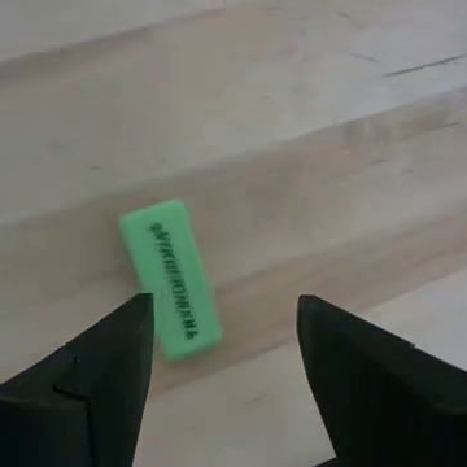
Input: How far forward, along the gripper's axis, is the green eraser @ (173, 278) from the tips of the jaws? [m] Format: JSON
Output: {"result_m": 0.033}
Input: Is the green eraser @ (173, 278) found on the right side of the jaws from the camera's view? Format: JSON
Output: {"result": false}
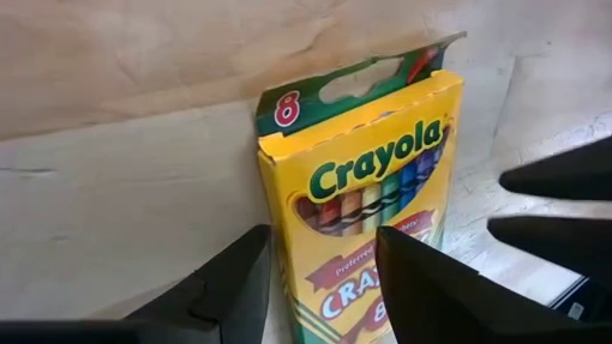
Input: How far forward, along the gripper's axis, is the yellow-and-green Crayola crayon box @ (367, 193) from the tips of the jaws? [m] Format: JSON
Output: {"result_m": 0.008}
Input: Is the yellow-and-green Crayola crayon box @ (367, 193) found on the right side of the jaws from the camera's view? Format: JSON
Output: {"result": true}
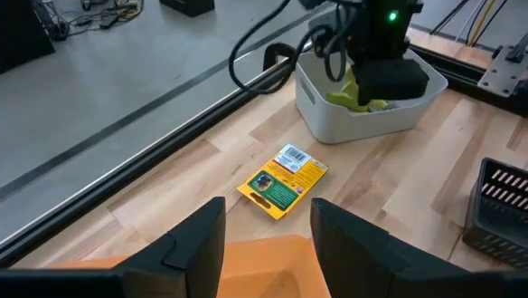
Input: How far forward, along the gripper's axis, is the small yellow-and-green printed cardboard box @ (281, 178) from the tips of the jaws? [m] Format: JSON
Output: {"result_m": 0.264}
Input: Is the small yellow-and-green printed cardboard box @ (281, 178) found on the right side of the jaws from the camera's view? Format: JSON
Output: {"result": true}
